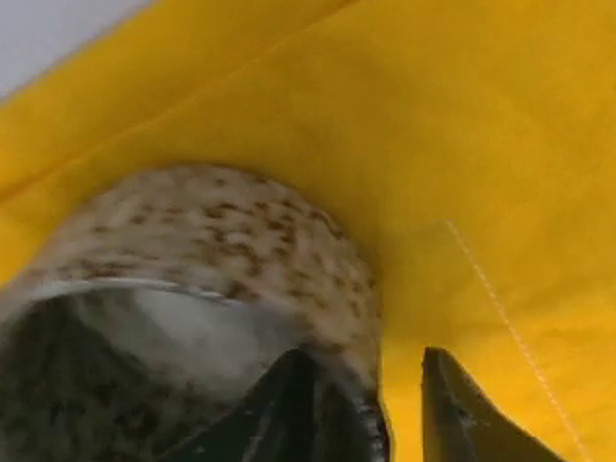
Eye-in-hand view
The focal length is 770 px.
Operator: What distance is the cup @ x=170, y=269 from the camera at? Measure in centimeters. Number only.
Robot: 11
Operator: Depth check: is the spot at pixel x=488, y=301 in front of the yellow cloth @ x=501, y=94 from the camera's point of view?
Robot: no
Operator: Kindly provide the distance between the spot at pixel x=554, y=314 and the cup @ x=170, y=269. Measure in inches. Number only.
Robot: 3
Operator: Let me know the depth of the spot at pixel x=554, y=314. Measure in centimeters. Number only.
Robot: 15
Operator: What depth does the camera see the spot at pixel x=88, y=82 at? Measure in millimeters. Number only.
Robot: 133
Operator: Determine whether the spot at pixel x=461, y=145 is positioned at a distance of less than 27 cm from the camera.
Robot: yes
